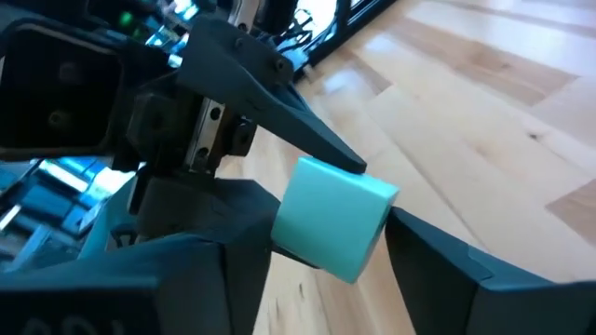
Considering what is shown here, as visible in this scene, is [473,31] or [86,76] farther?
[473,31]

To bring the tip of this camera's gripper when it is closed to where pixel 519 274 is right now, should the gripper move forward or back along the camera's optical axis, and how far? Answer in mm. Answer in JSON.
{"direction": "back", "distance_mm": 49}

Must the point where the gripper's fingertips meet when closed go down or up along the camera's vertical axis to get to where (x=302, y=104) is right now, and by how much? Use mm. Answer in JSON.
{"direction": "up", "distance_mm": 53}

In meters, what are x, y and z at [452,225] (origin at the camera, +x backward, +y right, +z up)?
(-0.214, 0.107, -0.039)

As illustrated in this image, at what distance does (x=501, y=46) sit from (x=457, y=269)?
31.8 cm

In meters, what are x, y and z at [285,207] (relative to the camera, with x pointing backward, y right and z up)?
(-0.105, -0.005, -0.013)

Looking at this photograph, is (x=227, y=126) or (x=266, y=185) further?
(x=266, y=185)

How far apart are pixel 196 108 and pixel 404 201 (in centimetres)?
18.2

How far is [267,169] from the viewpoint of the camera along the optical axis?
1.378 ft

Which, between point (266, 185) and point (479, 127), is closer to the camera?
point (479, 127)

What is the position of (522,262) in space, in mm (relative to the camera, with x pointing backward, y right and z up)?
(-175, 130, -54)

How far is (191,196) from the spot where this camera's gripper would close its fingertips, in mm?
63

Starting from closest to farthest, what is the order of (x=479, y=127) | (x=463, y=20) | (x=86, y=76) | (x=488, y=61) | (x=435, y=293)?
1. (x=435, y=293)
2. (x=86, y=76)
3. (x=479, y=127)
4. (x=488, y=61)
5. (x=463, y=20)

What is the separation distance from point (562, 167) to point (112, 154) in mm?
261

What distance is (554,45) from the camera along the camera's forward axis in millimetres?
258

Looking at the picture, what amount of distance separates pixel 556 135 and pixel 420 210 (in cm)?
10.6

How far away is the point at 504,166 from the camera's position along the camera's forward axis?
8.57 inches

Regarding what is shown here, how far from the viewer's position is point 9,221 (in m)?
2.87

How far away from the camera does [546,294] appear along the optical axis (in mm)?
43

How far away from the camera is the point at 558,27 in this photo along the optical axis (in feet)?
0.88

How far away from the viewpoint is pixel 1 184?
3.08m

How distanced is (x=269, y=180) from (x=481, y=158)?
0.25 meters

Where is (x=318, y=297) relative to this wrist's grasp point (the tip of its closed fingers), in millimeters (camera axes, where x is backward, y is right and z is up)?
(-134, 4, -83)

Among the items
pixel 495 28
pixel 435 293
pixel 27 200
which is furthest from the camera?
pixel 27 200

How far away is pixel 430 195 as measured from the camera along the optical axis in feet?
0.79

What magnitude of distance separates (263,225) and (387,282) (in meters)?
0.16

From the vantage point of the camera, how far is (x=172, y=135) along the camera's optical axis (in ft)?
0.46
